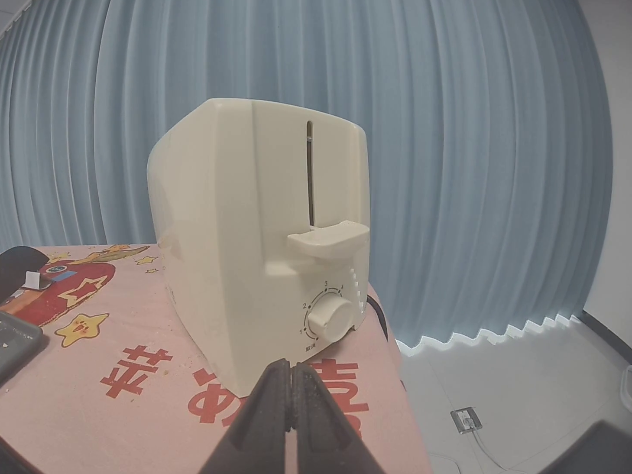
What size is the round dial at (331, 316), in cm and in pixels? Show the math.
Real size ≈ 2.7 cm
Edges: (318, 337), (344, 297)
Apparent size = √((344 − 318)² + (337 − 297)²) = 48 px
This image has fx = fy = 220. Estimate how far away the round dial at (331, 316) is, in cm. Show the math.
Depth = focal length × real size ÷ apparent size = 220 × 2.7 ÷ 48 = 12.4 cm
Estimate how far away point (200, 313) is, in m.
0.119
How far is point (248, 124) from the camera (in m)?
0.086
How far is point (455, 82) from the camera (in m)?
0.684
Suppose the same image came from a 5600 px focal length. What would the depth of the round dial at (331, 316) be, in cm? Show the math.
Depth = focal length × real size ÷ apparent size = 5600 × 2.7 ÷ 48 = 315.0 cm
